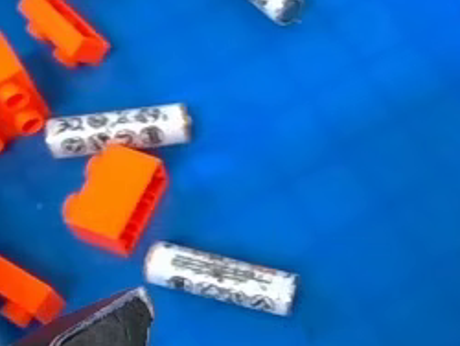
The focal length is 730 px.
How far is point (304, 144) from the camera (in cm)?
24.9
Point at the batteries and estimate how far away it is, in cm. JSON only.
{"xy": [219, 278], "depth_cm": 21.5}
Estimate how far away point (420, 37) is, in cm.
26.8
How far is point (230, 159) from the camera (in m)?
0.243
